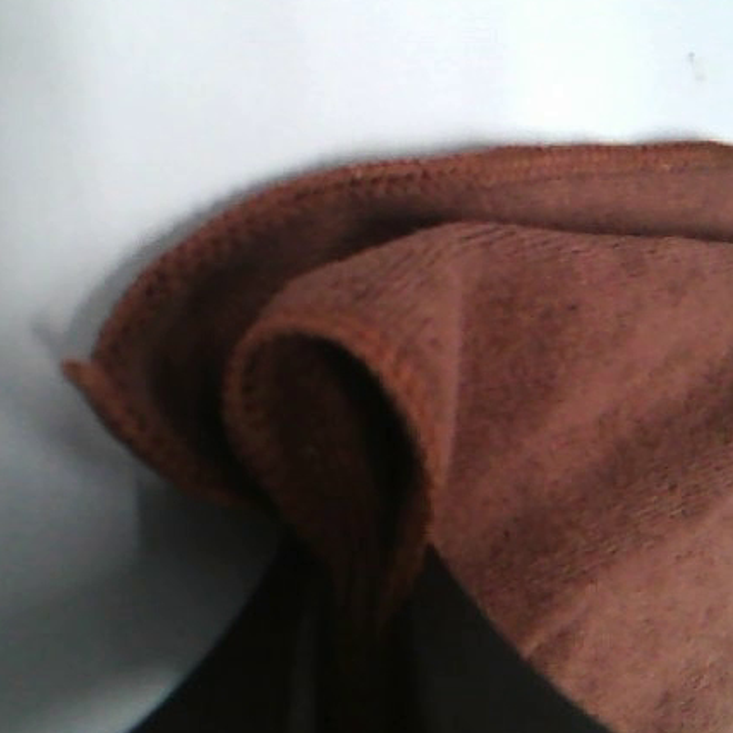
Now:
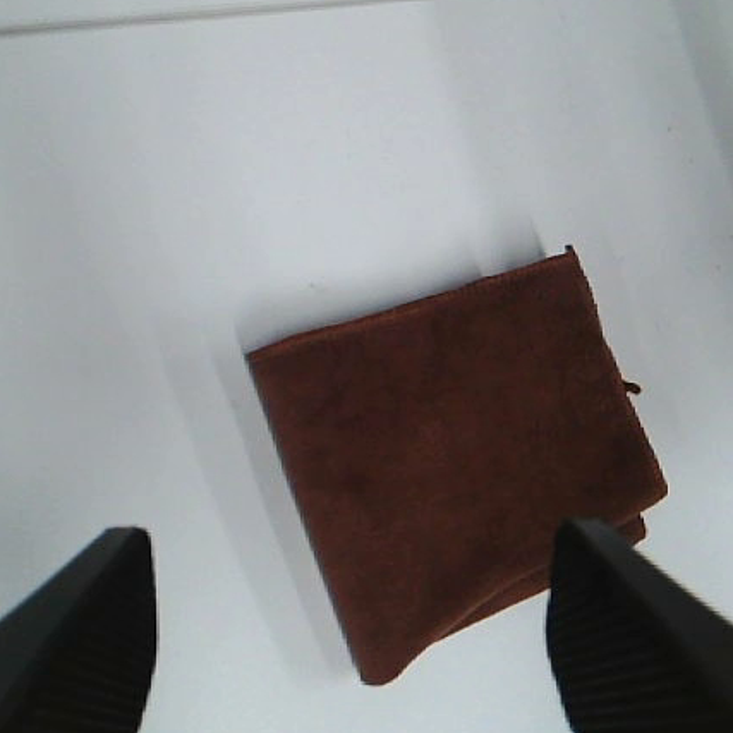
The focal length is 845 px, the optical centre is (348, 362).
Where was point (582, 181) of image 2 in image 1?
out of view
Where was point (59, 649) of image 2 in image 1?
on the gripper
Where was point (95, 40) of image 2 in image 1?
out of view
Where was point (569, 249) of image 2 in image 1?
out of view
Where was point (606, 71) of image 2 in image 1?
out of view
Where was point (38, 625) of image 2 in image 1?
on the gripper
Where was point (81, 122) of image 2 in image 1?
out of view
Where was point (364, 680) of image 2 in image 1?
out of view
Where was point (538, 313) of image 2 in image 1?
out of view
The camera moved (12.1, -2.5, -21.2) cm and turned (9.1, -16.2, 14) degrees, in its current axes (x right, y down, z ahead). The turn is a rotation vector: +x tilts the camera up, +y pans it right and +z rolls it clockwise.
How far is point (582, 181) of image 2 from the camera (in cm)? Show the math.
Match in image 1: out of view, so can't triangulate
Depth ≈ 43.1 cm
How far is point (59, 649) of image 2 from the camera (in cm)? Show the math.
Match in image 1: it moves with the camera, so can't triangulate
Depth ≈ 8.5 cm
